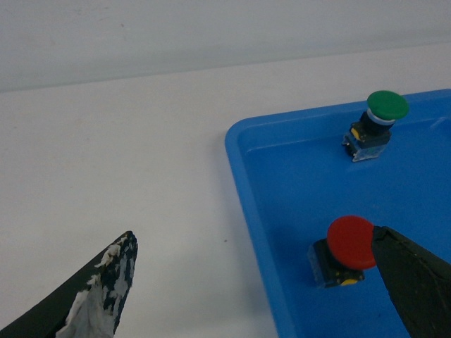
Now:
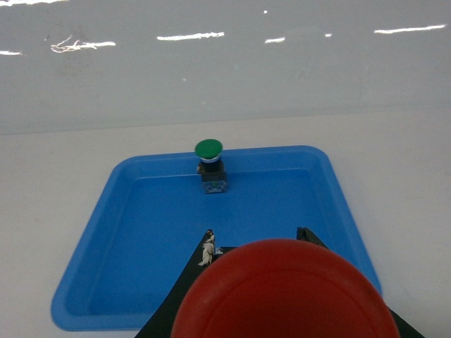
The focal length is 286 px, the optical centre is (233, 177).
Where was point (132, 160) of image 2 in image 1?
[245, 124]
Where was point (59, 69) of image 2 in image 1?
out of view
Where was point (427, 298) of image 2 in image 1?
out of view
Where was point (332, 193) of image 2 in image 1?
out of view
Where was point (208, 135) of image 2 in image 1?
[299, 80]
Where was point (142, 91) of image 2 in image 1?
[194, 15]
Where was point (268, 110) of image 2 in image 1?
[351, 41]
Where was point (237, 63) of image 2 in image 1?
out of view
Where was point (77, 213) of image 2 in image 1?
[192, 212]
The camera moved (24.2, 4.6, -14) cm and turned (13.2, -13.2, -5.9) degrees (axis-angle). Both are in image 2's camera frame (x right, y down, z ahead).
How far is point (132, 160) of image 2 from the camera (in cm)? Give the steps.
Same point in image 1: (245, 124)
Lens distortion: small
Without the rotation = (245, 124) rotated by (-13.2, 13.2, 5.9) degrees = (314, 195)
Shift in x = 314 - 132 = 182 px
Pixels from centre = 314 - 233 = 81 px
Depth = (focal length × move right - pixels from centre × move ahead) / shift = (286 × 24.2 - 81 × (-14)) / 182 = (6921.2 - (-1134)) / 182 = 8055.2 / 182 = 44.3 cm
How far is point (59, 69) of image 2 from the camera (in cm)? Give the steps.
Same point in image 1: out of view, so can't triangulate
Estimated depth ≈ 55.9 cm
